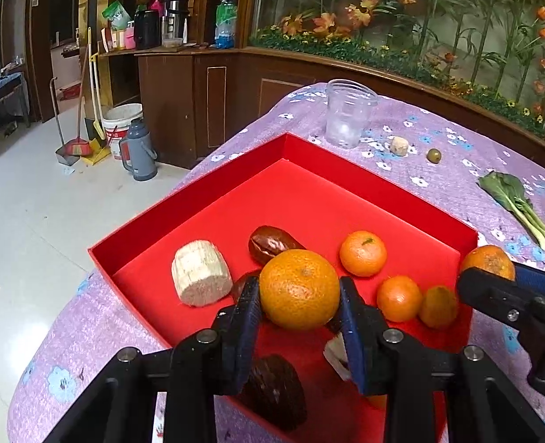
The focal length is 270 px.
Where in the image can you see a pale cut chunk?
[200, 280]

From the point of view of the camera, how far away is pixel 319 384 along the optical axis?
14.0 cm

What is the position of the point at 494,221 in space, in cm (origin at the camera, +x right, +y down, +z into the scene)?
(29.7, 0.3, 27.6)

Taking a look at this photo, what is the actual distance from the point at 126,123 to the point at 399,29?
5.285 feet

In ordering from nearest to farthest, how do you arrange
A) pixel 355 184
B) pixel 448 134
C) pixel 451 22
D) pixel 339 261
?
pixel 339 261 < pixel 355 184 < pixel 448 134 < pixel 451 22

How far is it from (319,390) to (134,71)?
219.8 centimetres

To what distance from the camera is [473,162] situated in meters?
0.414

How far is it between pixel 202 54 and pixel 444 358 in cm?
146.6

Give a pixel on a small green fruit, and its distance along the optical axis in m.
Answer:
(433, 155), 0.374 m

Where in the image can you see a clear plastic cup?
(347, 113)

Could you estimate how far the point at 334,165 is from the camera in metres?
0.276

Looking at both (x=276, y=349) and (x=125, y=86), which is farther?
(x=125, y=86)

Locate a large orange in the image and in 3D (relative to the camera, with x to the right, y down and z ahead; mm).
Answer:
(300, 289), at (10, 26, 102)

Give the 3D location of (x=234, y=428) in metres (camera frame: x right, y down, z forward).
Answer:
(-0.025, 0.118, 0.121)

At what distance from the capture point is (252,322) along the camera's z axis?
98 mm

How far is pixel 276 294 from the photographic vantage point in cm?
10.4

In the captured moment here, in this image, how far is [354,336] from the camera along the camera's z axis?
80 mm

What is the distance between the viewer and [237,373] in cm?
7.2

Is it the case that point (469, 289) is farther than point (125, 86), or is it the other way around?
point (125, 86)

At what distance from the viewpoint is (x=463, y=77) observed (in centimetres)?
96.0

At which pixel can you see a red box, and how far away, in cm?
[230,197], 25.1 cm

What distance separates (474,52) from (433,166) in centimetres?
115.4
